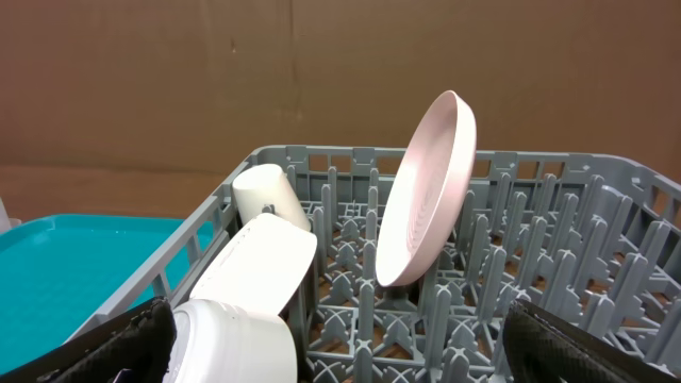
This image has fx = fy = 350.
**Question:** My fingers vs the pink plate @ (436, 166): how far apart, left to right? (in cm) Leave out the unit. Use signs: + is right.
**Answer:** 9.7

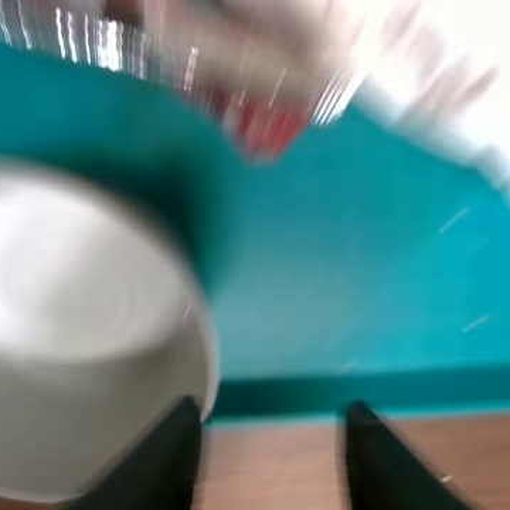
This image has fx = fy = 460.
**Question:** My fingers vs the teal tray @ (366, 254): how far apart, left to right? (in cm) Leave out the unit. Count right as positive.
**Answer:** 3.6

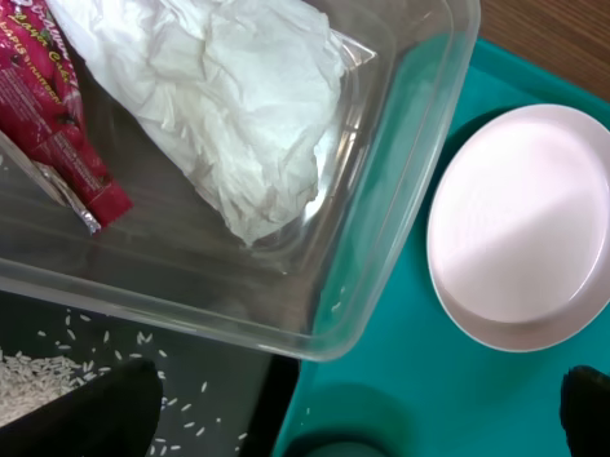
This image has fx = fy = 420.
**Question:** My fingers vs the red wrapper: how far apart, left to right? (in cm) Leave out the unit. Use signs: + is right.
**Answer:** -16.2

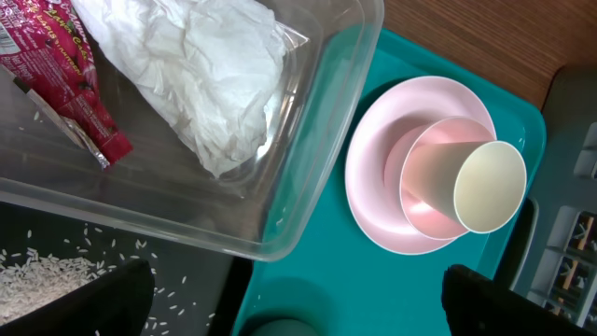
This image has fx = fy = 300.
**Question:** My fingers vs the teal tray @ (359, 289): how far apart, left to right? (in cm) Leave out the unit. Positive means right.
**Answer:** 6.8

